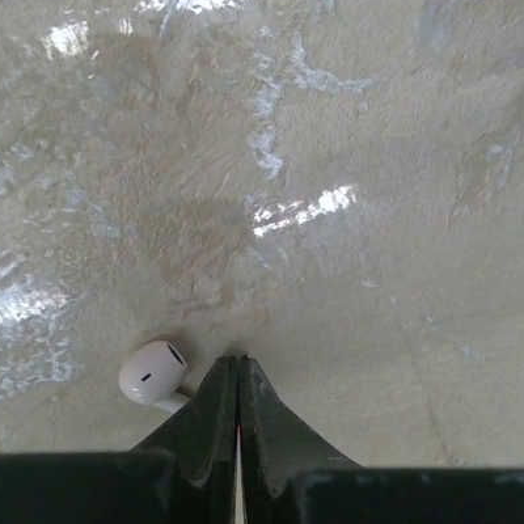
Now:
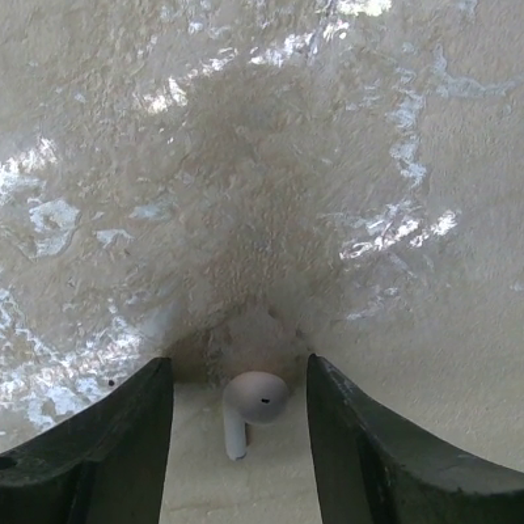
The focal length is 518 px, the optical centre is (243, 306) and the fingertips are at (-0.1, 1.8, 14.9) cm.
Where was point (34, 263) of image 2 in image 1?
out of view
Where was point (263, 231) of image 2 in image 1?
[112, 214]
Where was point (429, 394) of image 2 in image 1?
[283, 384]
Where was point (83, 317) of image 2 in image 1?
out of view
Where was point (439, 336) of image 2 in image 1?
[293, 328]
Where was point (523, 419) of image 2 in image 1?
[370, 408]
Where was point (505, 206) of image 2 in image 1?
[359, 204]
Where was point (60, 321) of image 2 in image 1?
out of view
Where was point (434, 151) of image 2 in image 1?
[291, 143]
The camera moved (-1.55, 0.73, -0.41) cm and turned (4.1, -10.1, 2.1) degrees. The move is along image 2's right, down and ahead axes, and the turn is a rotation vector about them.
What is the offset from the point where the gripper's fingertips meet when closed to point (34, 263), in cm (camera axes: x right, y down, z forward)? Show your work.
In image 1: out of view, so can't triangulate
Estimated depth ~ 14.1 cm
Right of the camera = (x - centre x) * depth / focal length = (34 - 243) * 14.1 / 518 = -5.7 cm
Down from the camera = (y - centre y) * depth / focal length = (263 - 306) * 14.1 / 518 = -1.2 cm
Offset = (right, down, depth) - fingertips = (-5.7, -1.2, 14.1) - (-0.1, 1.8, 14.9) = (-5.6, -3.0, -0.8) cm
Is that point where the fingertips would close? no
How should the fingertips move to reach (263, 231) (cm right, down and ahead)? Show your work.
In image 1: (112, 214)
Lens distortion: small
Corrected for the turn = (112, 214) rotated by (-4.1, 10.1, -2.1) degrees = (204, 257)
Disparity in x = 204 - 263 = -59 px
Pixels from centre = 204 - 243 = -39 px
Depth = (focal length * move right - pixels from centre * move ahead) / disparity = (518 * (-1.55) - (-39) * (-0.41)) / (-59) = (-802.9 - 15.99) / (-59) = -818.89 / (-59) = 13.9 cm
Right of the camera = (x - centre x) * depth / focal length = (263 - 243) * 13.9 / 518 = 0.5 cm
Down from the camera = (y - centre y) * depth / focal length = (231 - 306) * 13.9 / 518 = -2.0 cm
Offset = (right, down, depth) - fingertips = (0.5, -2.0, 13.9) - (-0.1, 1.8, 14.9) = (0.6, -3.8, -1.0) cm
Is that point where the fingertips would close? no
